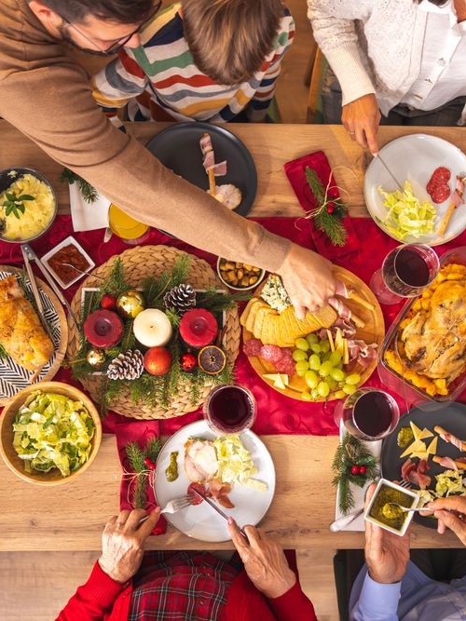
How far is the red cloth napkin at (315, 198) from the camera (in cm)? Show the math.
Endpoints: (303, 156), (343, 255)
Physical size ≈ 33.9 cm
Apparent size = √((343 − 303)² + (255 − 156)²) = 107 px
Focal length ≈ 540 px
Depth = focal length × physical size ÷ apparent size = 540 × 33.9 ÷ 107 = 171.1 cm
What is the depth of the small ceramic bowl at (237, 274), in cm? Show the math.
Endpoints: (216, 266), (262, 278)
Physical size ≈ 14.1 cm
Apparent size = √((262 − 216)² + (278 − 266)²) = 48 px
Depth = focal length × physical size ÷ apparent size = 540 × 14.1 ÷ 48 = 158.6 cm
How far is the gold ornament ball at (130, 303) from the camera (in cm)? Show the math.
Endpoints: (131, 290), (131, 317)
Physical size ≈ 7.6 cm
Apparent size = 317 − 290 = 27 px
Depth = focal length × physical size ÷ apparent size = 540 × 7.6 ÷ 27 = 152.0 cm
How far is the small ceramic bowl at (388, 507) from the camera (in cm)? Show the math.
Endpoints: (371, 498), (412, 517)
Physical size ≈ 12.2 cm
Apparent size = √((412 − 371)² + (517 − 498)²) = 45 px
Depth = focal length × physical size ÷ apparent size = 540 × 12.2 ÷ 45 = 146.4 cm
